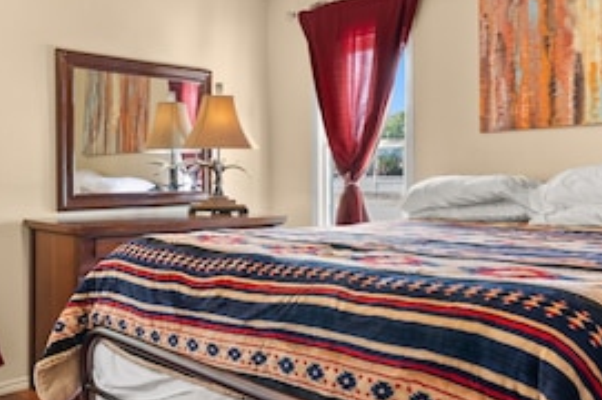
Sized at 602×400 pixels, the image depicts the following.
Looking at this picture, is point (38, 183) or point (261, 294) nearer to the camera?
point (261, 294)

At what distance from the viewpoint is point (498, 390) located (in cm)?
109

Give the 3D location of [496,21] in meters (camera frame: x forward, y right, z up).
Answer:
(3.53, 1.06, 0.98)

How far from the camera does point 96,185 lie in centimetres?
380

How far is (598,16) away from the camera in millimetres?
3151

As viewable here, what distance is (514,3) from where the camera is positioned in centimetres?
346

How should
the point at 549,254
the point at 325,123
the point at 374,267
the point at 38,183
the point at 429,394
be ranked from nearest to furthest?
the point at 429,394
the point at 374,267
the point at 549,254
the point at 38,183
the point at 325,123

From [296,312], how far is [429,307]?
1.09 feet

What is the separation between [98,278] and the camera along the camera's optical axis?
2.10 meters

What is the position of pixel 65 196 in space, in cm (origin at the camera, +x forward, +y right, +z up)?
(365, -136, 2)

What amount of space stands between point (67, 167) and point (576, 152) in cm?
275

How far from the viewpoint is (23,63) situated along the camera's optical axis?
3.45 metres

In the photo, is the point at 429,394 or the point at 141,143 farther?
the point at 141,143

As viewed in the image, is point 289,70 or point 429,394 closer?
point 429,394

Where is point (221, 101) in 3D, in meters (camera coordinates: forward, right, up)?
(3.82, -0.49, 0.60)

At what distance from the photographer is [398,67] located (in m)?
4.02

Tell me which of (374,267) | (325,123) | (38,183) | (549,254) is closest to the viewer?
(374,267)

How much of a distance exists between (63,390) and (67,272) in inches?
46.6

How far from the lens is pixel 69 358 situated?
2.12 meters

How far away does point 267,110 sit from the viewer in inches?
192

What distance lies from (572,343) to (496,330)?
124 millimetres

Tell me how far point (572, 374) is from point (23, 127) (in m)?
3.21

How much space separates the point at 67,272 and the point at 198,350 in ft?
5.92
